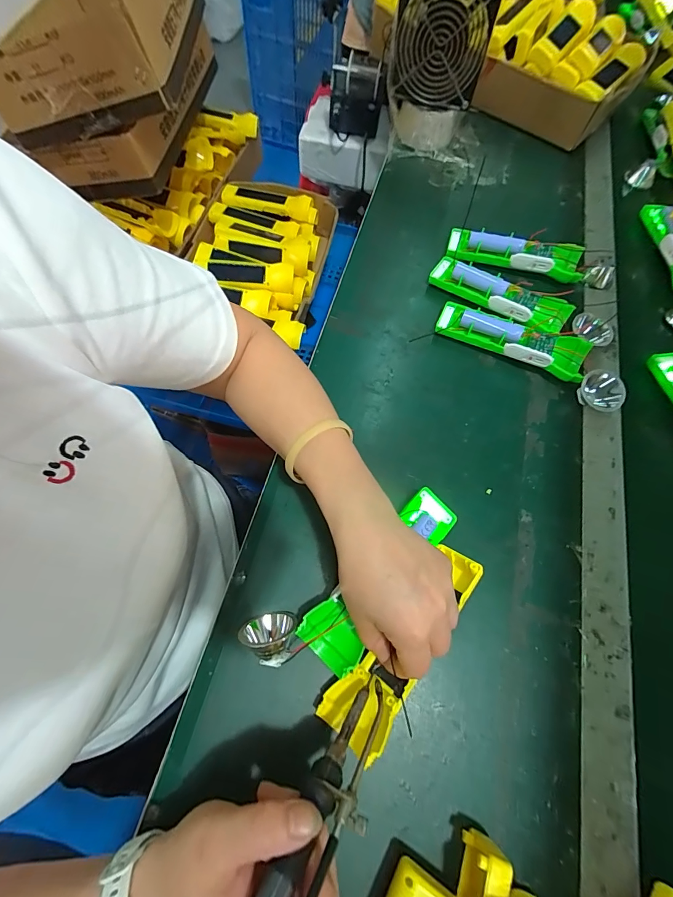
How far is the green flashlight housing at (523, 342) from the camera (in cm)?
41.4
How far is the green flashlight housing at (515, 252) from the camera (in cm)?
46.7
